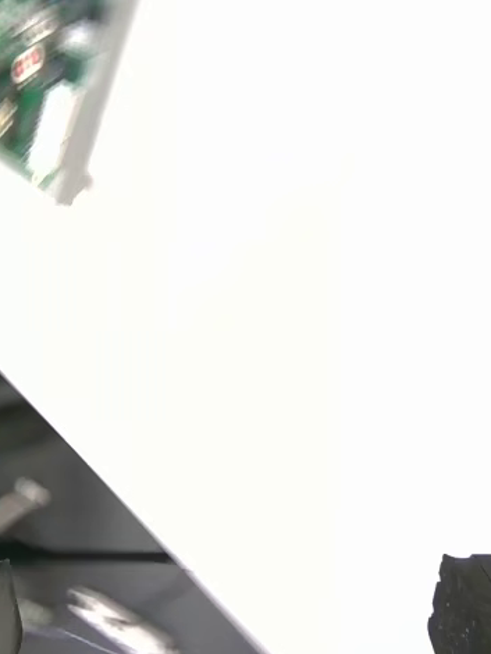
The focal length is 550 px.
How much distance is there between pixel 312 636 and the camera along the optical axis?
40.5 centimetres

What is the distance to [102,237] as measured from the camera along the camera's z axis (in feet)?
1.607

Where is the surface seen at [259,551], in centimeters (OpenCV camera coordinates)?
(1.1, 17.7, 42.9)

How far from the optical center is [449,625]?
0.341ft

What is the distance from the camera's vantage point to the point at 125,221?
472mm

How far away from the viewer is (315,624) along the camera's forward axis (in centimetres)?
40.3

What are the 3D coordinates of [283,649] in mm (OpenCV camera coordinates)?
(29, 251, 421)

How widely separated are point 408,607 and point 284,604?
0.331 feet

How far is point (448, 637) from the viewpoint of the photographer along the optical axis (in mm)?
105

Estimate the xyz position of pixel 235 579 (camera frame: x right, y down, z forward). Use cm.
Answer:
(-0.8, 20.6, 44.2)

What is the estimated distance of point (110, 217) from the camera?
1.578 ft

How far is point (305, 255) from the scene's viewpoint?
383mm

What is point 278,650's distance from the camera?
423mm
